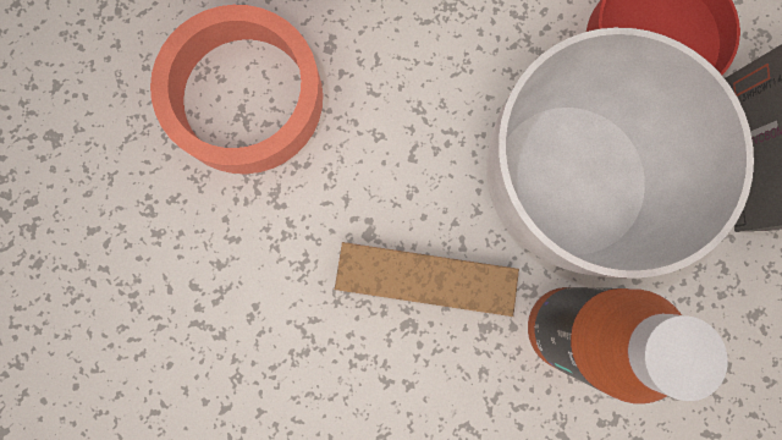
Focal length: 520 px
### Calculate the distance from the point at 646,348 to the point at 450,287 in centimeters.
12.0

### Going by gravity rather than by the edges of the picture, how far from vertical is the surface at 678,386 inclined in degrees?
90

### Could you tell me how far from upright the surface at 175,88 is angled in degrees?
0

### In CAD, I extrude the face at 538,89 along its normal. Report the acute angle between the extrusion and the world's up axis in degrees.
80

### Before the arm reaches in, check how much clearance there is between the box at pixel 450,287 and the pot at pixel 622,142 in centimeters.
1.1

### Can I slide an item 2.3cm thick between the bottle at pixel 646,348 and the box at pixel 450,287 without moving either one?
no

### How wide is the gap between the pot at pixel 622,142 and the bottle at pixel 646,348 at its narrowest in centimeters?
0.5

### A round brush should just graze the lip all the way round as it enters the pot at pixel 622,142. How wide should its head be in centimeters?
11.2

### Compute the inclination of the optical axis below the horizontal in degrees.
83

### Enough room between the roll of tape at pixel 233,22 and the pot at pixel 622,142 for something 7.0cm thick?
yes

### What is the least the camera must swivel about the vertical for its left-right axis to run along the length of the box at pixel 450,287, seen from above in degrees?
9

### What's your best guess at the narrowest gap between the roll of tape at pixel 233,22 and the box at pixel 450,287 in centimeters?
6.2

